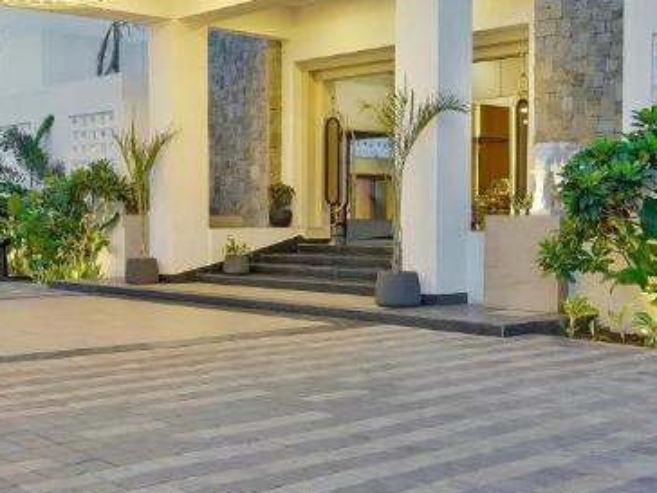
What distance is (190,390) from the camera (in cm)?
680

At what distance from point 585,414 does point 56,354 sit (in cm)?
410

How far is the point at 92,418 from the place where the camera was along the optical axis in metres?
5.86

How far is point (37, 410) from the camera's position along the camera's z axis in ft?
19.7

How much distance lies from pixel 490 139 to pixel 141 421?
1138cm

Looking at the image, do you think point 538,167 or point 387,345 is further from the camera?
point 538,167

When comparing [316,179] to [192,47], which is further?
[316,179]

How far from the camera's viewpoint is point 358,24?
15.7 m

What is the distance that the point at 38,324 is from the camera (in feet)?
33.2

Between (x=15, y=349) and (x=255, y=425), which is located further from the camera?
(x=15, y=349)

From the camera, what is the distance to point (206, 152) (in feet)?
47.1

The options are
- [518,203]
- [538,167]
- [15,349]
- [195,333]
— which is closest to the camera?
[15,349]

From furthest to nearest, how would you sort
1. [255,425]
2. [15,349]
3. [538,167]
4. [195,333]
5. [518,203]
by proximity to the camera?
[518,203], [538,167], [195,333], [15,349], [255,425]

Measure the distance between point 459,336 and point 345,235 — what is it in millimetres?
6543

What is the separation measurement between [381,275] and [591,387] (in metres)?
4.10

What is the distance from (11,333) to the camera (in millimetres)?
9346

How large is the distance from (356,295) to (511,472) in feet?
24.6

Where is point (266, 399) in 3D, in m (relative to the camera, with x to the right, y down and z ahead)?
(-0.43, 0.97, 6.54)

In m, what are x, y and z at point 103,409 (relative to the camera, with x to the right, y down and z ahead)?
(-1.40, 1.00, 6.12)

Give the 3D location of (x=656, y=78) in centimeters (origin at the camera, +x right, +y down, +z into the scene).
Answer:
(315, -168, 1018)

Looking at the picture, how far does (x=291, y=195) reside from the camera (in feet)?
55.7

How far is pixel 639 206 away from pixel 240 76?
914 centimetres

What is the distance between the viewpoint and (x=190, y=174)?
14.4 metres
